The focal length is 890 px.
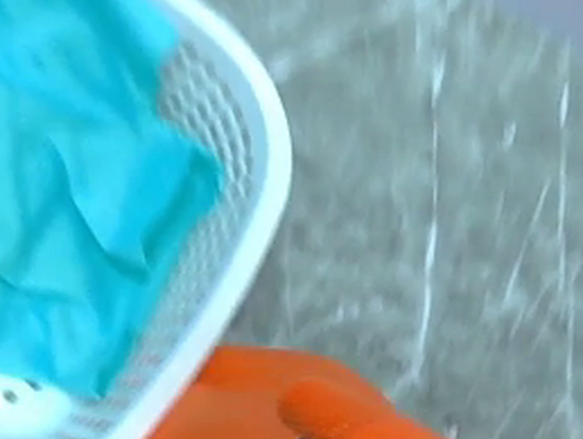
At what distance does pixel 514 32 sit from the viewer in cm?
60.4

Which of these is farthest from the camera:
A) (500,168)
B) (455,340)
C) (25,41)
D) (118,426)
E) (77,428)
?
(500,168)

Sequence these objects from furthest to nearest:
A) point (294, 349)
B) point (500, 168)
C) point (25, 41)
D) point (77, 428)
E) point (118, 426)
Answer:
1. point (500, 168)
2. point (294, 349)
3. point (25, 41)
4. point (77, 428)
5. point (118, 426)

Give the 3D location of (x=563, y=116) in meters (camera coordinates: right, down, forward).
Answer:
(0.186, -0.070, 0.601)

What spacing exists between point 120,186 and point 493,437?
0.845 feet

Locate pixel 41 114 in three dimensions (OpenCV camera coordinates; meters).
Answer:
(-0.112, -0.046, 0.428)

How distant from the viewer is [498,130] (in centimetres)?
57.7

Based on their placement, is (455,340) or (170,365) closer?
(170,365)

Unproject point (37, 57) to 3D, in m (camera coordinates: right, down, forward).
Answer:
(-0.115, -0.072, 0.433)

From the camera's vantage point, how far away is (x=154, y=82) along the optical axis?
0.440 m

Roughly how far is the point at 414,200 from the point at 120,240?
188 millimetres

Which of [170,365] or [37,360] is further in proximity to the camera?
[37,360]

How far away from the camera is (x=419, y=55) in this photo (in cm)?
56.9

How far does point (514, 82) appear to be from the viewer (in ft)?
1.944

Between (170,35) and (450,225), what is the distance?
0.213 m

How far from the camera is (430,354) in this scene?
0.511 meters

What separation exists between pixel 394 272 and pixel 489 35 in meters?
0.186

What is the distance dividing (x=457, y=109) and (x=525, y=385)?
0.589 feet

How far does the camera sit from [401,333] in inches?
20.01

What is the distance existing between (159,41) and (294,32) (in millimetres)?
138

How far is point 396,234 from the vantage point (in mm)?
526

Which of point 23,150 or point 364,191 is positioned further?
point 364,191

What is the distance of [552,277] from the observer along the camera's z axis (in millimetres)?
561
